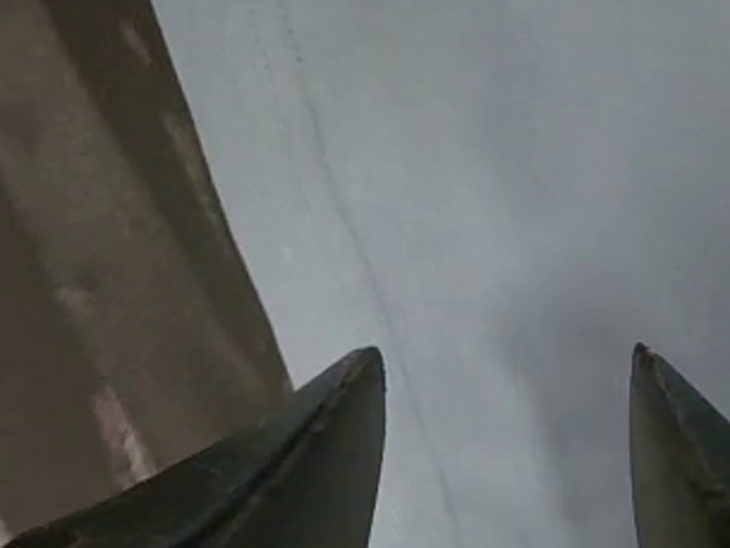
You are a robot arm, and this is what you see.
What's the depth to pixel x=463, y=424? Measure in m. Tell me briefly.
Roughly 0.197 m from the viewpoint.

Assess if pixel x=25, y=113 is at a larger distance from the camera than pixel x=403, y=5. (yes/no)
yes

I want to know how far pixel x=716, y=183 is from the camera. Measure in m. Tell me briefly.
Looks like 0.159 m.

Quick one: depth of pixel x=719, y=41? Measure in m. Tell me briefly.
The camera is 0.152 m from pixel x=719, y=41.

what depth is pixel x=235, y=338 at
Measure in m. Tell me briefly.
0.214 m, roughly.

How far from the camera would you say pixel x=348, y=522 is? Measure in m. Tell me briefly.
Depth: 0.126 m.

